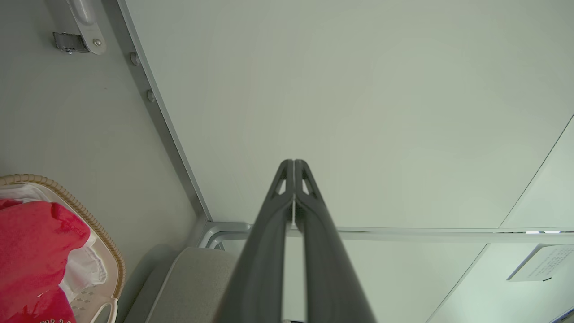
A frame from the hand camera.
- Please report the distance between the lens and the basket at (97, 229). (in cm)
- 36.1 cm from the camera.
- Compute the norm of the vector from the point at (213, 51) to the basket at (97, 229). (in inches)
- Estimated: 17.6 in.
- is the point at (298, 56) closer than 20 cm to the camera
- no
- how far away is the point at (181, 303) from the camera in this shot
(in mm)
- It's 530 mm away.
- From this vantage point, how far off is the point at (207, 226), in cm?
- Close to 93.4 cm.
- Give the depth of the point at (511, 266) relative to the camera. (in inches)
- It's about 35.4 in away.
